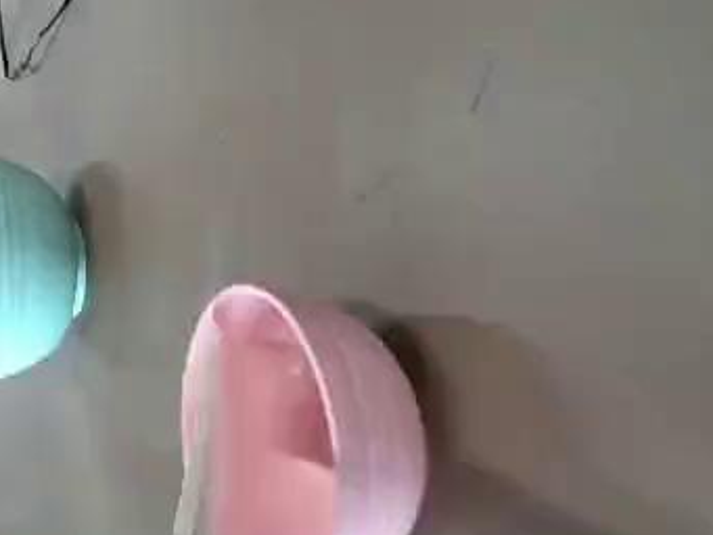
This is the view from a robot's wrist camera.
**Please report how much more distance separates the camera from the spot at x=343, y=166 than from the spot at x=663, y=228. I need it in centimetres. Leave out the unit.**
11.7

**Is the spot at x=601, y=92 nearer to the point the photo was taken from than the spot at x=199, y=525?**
no

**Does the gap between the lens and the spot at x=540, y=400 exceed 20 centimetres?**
yes

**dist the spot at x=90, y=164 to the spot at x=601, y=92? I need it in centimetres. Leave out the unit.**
49.2

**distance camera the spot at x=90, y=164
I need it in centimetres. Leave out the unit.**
63.5

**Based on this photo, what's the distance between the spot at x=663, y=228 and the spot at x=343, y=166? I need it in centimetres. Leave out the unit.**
14.6

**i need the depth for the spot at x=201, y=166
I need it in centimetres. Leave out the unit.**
45.0

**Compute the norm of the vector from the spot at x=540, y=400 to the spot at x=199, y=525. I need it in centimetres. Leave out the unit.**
12.6

